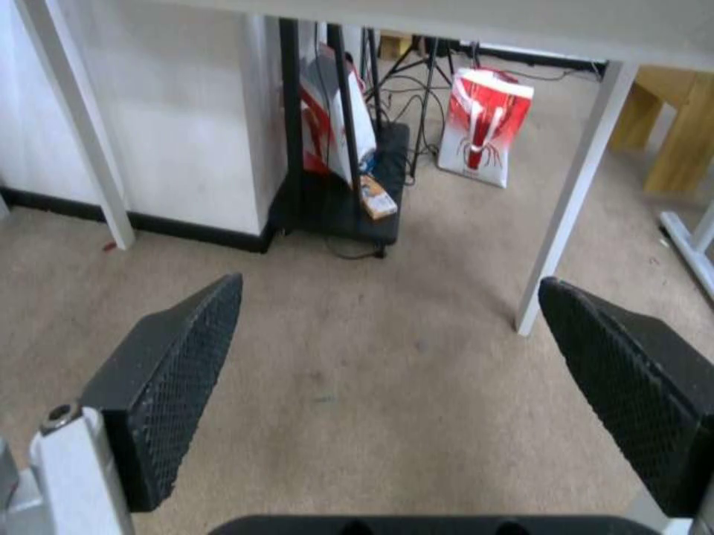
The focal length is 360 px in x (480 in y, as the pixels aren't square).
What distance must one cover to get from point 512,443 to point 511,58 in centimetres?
250.4

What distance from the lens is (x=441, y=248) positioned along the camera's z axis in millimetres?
1220

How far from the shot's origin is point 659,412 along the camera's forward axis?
7.6 centimetres

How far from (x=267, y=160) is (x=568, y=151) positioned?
148.4 centimetres

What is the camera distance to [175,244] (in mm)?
1128

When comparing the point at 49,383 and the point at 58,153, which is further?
the point at 58,153

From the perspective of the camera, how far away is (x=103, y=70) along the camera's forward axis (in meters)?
0.91

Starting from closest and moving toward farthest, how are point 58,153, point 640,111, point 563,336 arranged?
point 563,336 < point 58,153 < point 640,111

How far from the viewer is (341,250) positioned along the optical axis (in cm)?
117.2

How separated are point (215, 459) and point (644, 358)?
0.80 meters

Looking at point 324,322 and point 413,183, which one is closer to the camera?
point 324,322

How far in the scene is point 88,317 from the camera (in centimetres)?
93.4

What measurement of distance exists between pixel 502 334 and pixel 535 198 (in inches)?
26.28

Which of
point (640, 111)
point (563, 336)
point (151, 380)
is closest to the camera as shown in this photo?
point (151, 380)

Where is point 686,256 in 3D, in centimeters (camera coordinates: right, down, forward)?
(111.2, -4.1, 123.0)

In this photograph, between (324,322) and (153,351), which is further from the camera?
(324,322)

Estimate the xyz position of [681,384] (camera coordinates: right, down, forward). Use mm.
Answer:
(65, 17, 73)

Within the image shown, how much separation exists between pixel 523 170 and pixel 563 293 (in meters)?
1.68

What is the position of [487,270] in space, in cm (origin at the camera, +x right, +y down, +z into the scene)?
(40.6, -0.4, 116.5)

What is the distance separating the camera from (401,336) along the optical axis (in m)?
0.97

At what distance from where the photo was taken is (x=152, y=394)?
70 millimetres

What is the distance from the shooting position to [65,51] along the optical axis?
2.748 feet

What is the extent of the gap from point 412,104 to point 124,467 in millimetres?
2043
